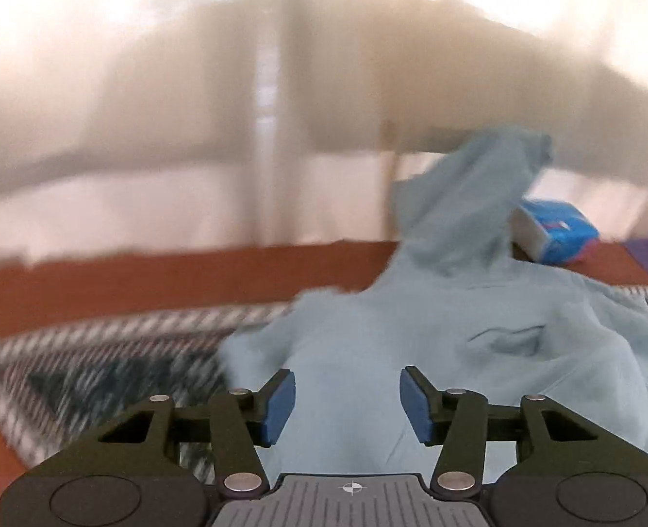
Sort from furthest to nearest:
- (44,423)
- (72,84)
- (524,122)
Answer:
(524,122) > (72,84) > (44,423)

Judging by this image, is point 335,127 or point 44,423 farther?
point 335,127

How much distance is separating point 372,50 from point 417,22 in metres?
0.062

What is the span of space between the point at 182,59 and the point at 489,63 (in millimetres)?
351

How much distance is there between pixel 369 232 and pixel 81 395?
389mm

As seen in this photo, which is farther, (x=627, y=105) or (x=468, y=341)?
(x=627, y=105)

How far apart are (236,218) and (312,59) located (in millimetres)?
216

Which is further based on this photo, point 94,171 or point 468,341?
point 94,171

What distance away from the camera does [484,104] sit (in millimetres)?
398

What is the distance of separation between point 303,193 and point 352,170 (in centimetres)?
6.6

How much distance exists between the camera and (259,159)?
0.418 metres

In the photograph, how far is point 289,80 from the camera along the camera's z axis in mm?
362

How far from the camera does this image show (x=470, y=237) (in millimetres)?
355

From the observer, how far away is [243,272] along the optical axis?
350 mm

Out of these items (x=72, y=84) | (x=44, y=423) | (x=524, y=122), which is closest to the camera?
(x=44, y=423)

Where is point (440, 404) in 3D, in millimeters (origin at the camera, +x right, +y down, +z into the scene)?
(33, 40, 95)

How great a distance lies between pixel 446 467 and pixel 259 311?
0.264 metres

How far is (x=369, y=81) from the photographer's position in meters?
0.372

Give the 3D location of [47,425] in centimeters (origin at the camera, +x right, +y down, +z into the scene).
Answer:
(-22.3, 12.2, 20.6)

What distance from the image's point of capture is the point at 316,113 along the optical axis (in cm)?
39.2

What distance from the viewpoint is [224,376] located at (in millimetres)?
259

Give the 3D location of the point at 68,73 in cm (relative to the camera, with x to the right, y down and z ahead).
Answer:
(-29.5, -22.3, 29.8)

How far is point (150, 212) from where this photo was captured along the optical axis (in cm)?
42.8
